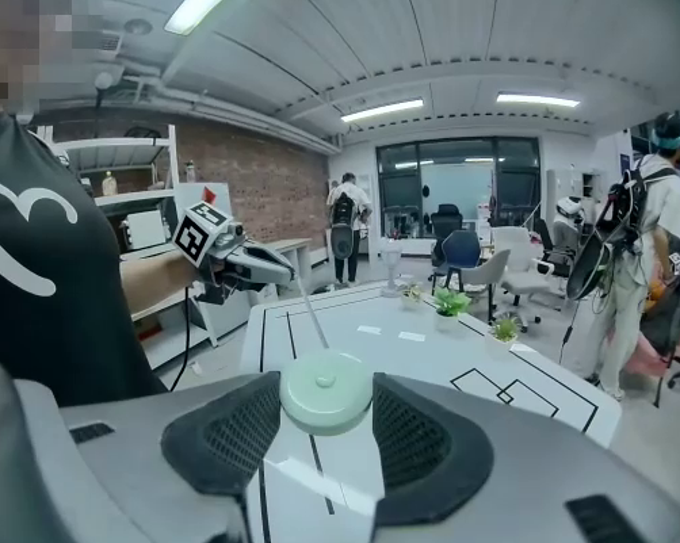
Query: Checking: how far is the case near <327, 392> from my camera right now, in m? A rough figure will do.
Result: Roughly 0.09 m.
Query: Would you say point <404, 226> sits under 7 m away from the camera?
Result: yep
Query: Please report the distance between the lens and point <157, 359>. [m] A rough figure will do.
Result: It's roughly 1.25 m from the lens.
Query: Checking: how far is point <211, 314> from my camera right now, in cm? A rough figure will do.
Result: 174 cm or so.
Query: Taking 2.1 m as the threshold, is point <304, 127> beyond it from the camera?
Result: yep
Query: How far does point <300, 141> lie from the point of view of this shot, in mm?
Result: The camera is 3464 mm from point <300, 141>.
